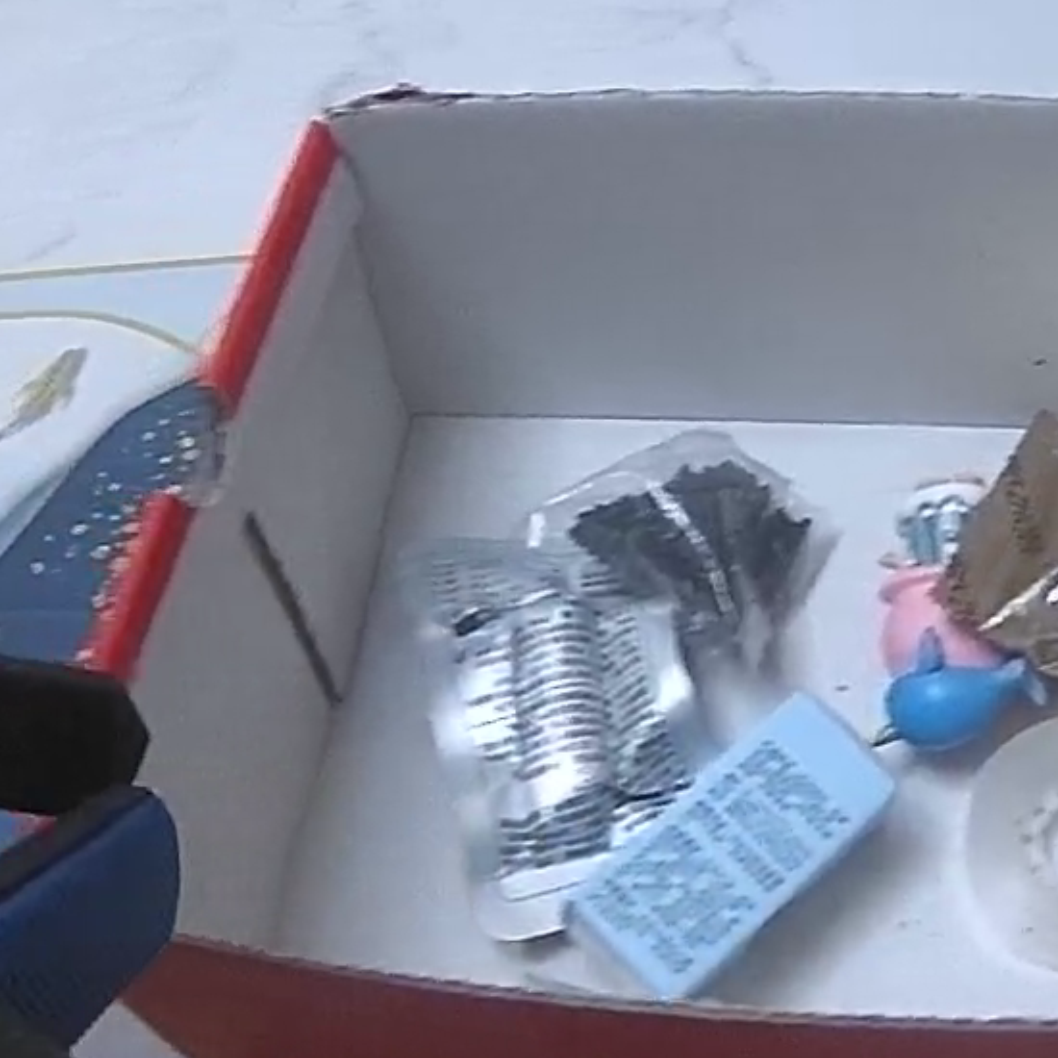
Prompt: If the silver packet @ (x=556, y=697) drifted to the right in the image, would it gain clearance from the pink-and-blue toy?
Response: No

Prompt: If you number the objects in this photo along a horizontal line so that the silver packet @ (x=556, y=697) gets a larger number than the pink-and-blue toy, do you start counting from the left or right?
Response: Right

